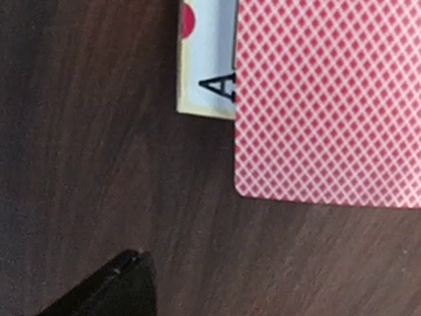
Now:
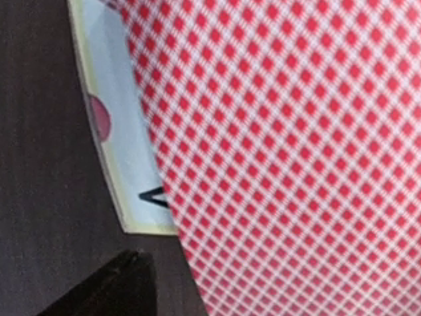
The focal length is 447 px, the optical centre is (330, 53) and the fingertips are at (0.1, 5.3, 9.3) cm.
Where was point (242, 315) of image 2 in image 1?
[261, 174]
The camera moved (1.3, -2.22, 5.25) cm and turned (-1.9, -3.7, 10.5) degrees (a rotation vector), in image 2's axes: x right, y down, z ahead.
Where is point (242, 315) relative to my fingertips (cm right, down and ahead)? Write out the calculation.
In image 1: (261, 174)
Lens distortion: too large to triangulate
Estimated depth: about 8.6 cm
Right of the camera: about -1.9 cm
Down from the camera: about 5.8 cm
Offset = (right, down, depth) - fingertips = (-1.9, 5.8, 8.6) - (0.1, 5.3, 9.3) = (-2.0, 0.5, -0.7) cm
Between the fingers? maybe
